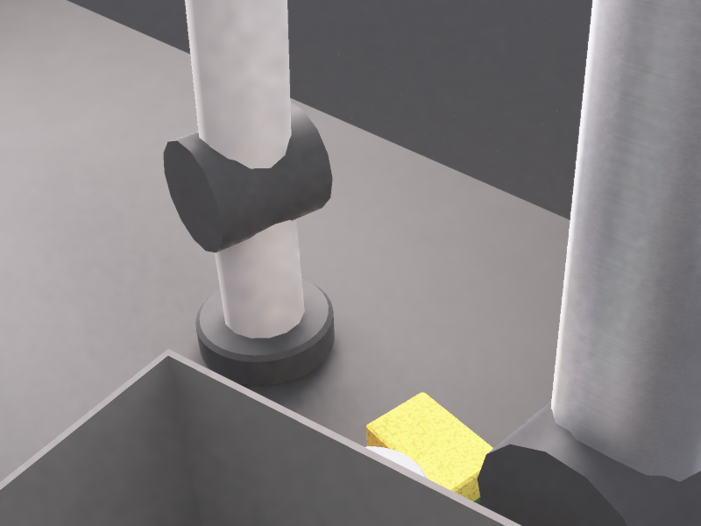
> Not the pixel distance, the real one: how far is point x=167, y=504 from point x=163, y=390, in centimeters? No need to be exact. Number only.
8
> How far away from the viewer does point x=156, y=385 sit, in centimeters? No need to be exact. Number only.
54
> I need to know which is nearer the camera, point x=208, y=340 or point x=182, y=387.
point x=182, y=387
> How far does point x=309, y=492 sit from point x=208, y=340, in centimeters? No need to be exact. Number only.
33
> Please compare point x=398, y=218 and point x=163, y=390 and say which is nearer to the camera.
point x=163, y=390
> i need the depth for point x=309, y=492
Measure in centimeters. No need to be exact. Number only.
52
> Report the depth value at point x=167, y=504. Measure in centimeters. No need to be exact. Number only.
59
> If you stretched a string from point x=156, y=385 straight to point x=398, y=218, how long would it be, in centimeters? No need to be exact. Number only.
53
